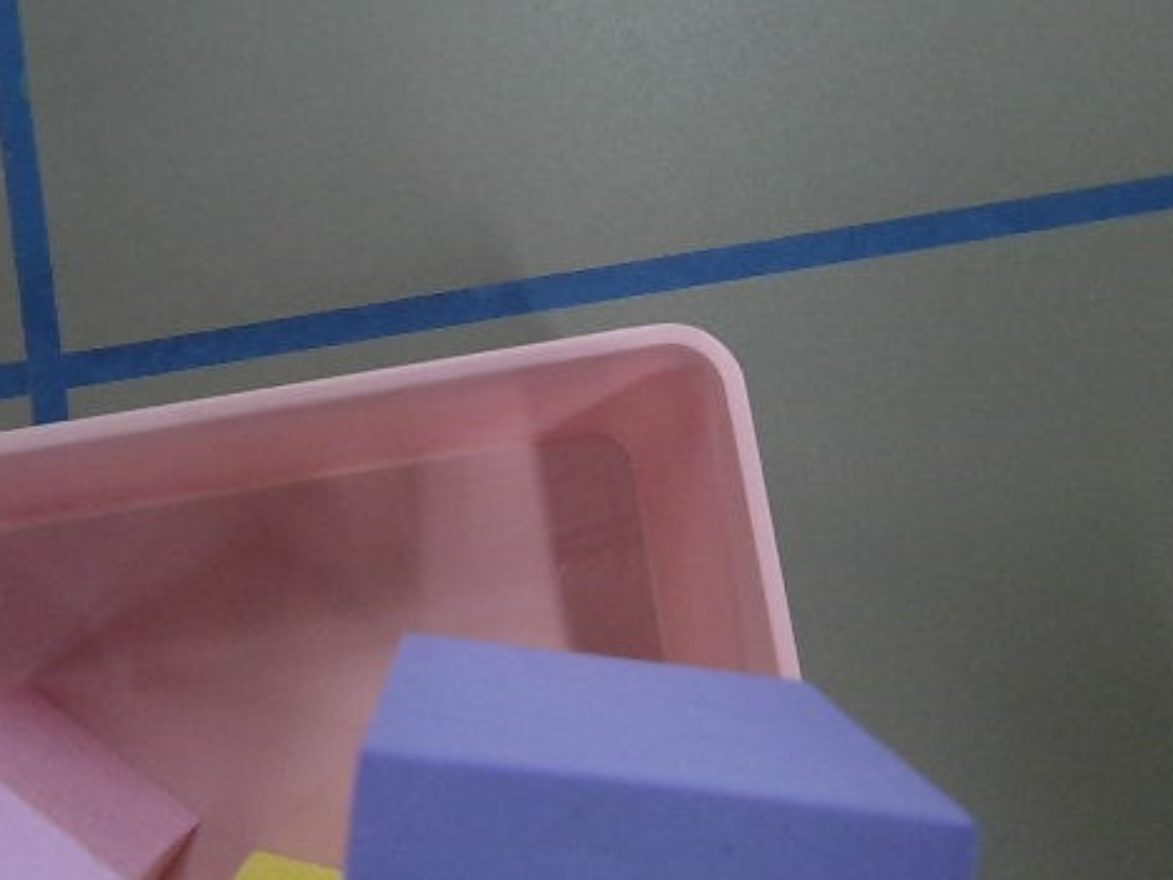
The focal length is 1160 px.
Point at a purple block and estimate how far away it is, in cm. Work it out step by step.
Location: (575, 816)
Edge pixels: (354, 808), (958, 808)
Size in the image = 958 - 354 = 604 px
Real size ≈ 5.6 cm
Distance from the camera = focal length · real size / size in the image = 1160 · 5.6 / 604 = 10.8 cm
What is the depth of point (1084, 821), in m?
0.309
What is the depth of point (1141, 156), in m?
0.333
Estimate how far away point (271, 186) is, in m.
0.331
